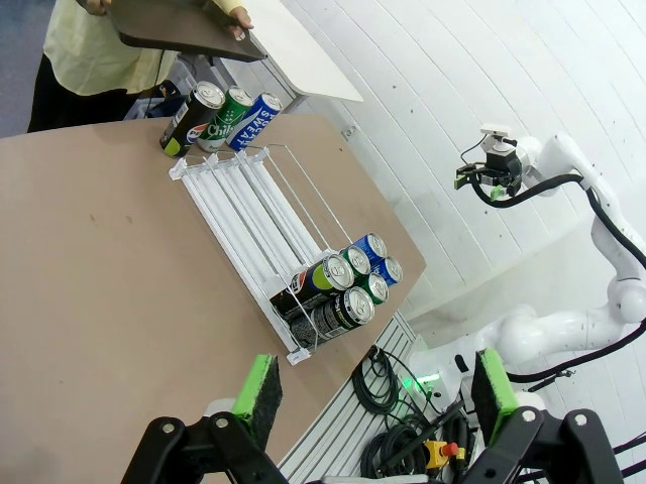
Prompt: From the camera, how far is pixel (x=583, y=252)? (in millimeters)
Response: About 1605mm.

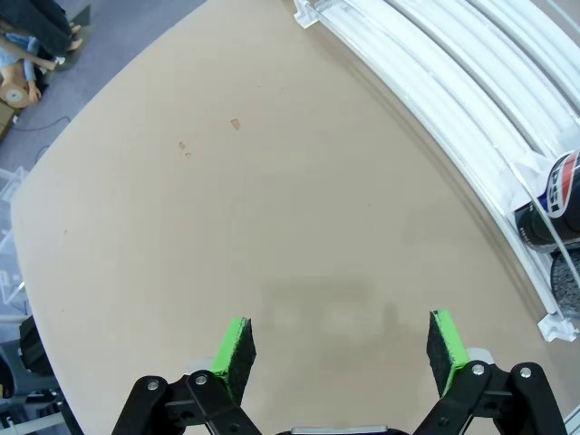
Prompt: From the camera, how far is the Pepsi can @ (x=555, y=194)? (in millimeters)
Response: About 143mm.

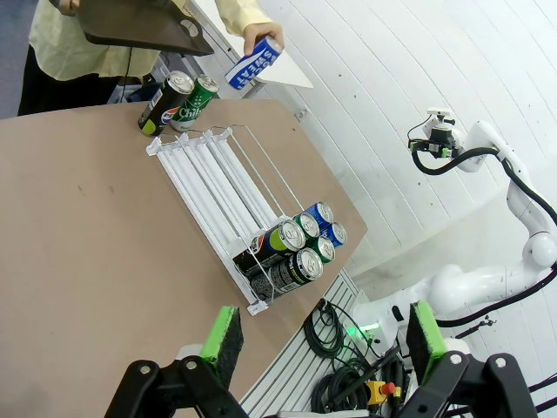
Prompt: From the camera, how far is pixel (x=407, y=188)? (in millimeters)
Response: About 1928mm.

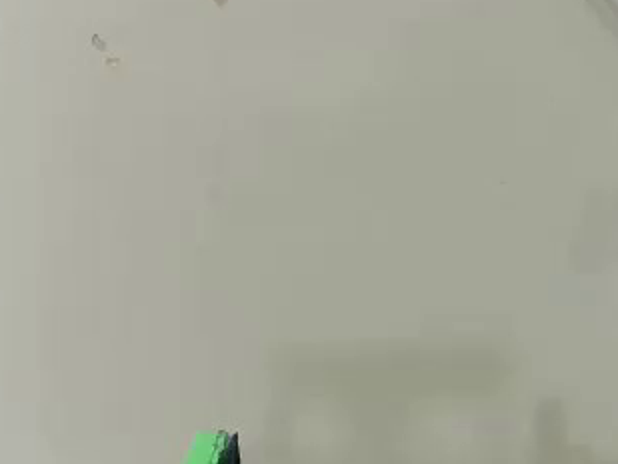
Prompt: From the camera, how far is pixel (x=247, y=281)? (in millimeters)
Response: About 267mm.

